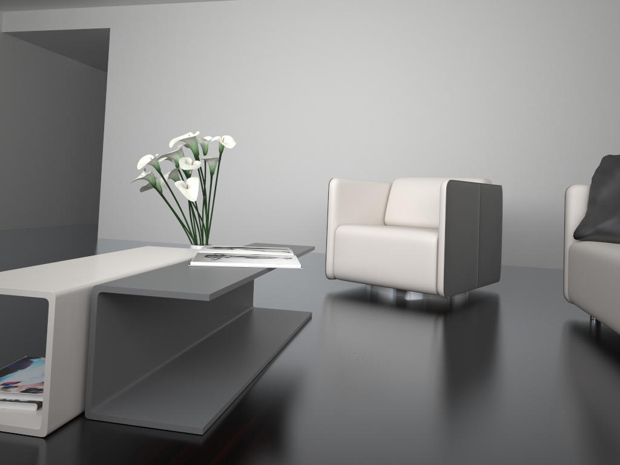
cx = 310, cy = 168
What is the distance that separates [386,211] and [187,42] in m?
3.09

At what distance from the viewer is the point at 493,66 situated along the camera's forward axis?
4.81 m

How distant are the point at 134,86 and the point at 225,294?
13.4ft

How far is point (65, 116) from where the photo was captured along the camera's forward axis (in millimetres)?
7156

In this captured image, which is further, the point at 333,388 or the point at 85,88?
the point at 85,88

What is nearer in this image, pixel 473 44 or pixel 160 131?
pixel 473 44

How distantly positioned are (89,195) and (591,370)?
722cm

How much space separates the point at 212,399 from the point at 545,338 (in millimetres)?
1470

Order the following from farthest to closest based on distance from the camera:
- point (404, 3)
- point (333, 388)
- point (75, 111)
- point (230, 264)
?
point (75, 111), point (404, 3), point (230, 264), point (333, 388)

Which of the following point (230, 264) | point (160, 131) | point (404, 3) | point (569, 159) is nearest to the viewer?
point (230, 264)

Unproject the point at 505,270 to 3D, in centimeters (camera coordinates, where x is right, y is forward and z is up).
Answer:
(159, 434, -83)

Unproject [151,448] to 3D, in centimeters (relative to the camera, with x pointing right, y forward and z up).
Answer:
(-34, 113, -59)

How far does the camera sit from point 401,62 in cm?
501

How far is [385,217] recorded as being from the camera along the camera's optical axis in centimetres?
359

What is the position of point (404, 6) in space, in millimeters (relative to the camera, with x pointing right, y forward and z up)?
(888, 5030, 1530)

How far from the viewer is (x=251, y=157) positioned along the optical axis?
17.4 feet

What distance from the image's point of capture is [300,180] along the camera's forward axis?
5170 millimetres

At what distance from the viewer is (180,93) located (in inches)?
217

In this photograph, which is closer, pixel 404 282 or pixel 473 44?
pixel 404 282

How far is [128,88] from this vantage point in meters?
5.67

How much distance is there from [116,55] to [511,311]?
4744 millimetres

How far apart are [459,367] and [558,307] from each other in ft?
4.59

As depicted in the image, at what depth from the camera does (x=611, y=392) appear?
1.59 metres
